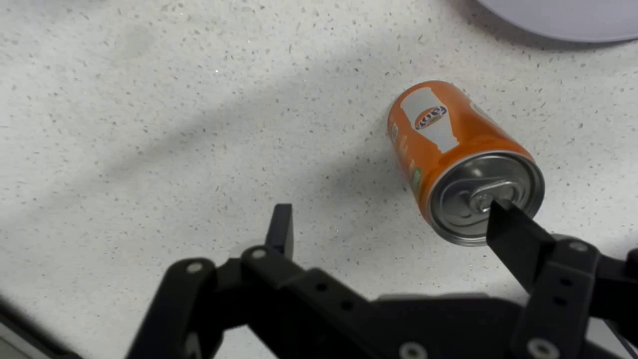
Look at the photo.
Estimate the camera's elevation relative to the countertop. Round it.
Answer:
24cm
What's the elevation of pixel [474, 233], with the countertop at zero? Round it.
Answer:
10cm
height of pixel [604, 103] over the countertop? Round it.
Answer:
0cm
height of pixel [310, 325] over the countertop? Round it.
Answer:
19cm
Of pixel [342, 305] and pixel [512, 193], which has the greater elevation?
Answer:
Pixel [342, 305]
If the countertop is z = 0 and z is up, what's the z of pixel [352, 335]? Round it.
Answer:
20cm
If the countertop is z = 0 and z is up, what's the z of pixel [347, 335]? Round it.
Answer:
20cm
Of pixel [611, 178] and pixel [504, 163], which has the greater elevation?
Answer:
Pixel [504, 163]
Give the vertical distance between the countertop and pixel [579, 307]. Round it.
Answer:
19cm
